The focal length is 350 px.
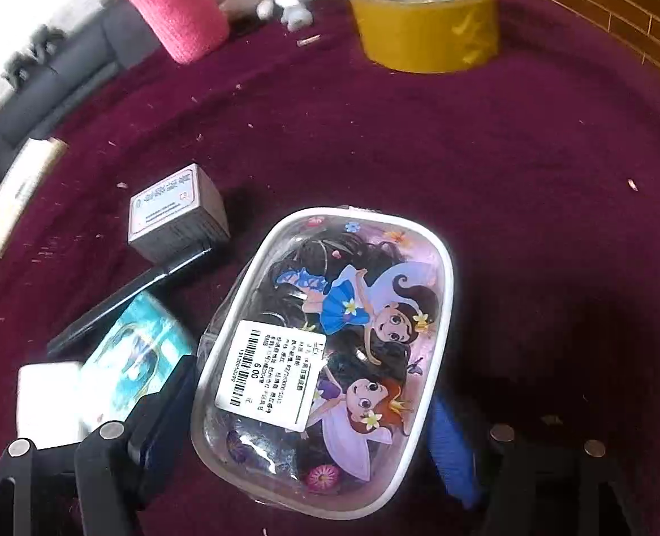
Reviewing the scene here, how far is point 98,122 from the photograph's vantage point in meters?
0.35

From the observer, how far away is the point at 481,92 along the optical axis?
0.617 feet

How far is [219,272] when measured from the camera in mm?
178

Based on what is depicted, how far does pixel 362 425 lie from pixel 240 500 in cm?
7.9

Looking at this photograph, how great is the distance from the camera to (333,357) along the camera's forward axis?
100 mm

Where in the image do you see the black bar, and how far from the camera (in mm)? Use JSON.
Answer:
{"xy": [124, 298], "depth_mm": 172}

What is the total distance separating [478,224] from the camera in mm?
151

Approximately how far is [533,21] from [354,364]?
319 millimetres

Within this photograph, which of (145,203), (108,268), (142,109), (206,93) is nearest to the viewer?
(145,203)

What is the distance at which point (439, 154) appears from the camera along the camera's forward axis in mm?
175

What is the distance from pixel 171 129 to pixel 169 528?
295 millimetres

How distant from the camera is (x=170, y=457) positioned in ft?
0.25

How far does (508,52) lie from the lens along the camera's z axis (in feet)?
0.65

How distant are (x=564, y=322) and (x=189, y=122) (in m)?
0.30

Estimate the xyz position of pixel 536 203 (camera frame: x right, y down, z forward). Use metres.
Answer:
(0.102, -0.031, 0.146)

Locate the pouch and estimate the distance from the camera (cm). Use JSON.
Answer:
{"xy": [327, 366], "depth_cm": 9.9}

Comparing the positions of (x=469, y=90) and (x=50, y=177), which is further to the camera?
(x=50, y=177)

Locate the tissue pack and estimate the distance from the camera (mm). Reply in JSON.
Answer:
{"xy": [134, 360], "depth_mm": 147}

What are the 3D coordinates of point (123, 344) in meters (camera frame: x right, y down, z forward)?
(-0.105, 0.040, 0.152)
